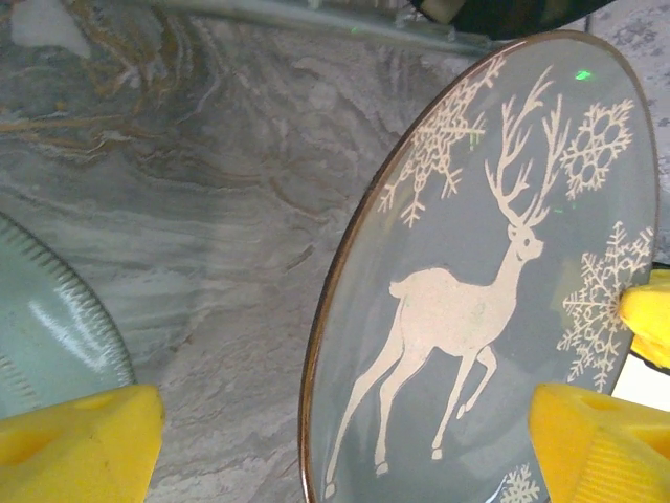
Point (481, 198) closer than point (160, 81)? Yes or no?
Yes
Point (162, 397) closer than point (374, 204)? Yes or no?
No
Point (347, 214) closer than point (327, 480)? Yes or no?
No
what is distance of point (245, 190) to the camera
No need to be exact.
8 in
